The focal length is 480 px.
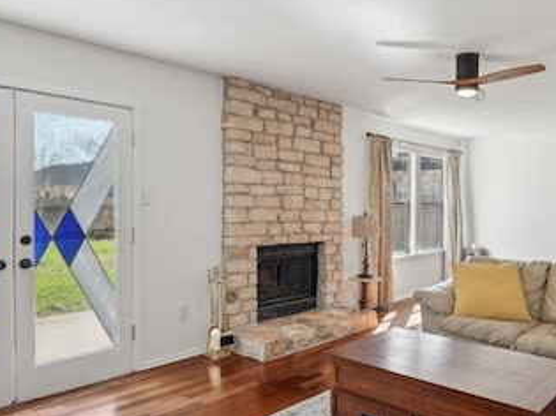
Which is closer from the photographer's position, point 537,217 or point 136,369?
point 136,369

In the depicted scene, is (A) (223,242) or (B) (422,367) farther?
(A) (223,242)

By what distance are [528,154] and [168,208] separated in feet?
18.0

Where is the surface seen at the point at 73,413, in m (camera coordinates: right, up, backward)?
(-1.26, -1.32, -3.41)

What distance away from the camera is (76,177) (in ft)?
12.9

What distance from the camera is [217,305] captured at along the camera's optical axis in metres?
4.57

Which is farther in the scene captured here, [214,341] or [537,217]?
[537,217]

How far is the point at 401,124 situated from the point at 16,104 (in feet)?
14.8

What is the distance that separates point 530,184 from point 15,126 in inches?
255

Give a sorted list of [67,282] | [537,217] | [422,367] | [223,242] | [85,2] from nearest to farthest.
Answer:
[422,367] → [85,2] → [67,282] → [223,242] → [537,217]

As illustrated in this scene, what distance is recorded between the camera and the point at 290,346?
442cm

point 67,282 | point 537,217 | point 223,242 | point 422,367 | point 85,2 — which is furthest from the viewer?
point 537,217

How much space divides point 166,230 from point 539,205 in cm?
547

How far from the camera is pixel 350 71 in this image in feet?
13.5

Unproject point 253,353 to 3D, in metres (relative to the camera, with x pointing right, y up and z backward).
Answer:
(-0.17, -1.28, -4.33)

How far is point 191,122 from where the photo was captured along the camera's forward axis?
4456 mm

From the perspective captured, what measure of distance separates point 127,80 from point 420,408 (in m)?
3.28

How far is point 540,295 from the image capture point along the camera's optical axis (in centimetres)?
358

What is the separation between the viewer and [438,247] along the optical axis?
289 inches

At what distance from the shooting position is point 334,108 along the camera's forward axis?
5488 mm

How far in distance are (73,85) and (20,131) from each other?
1.61ft

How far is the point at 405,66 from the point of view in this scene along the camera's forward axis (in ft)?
12.6

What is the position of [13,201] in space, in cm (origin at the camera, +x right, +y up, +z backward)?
(-170, 4, -363)
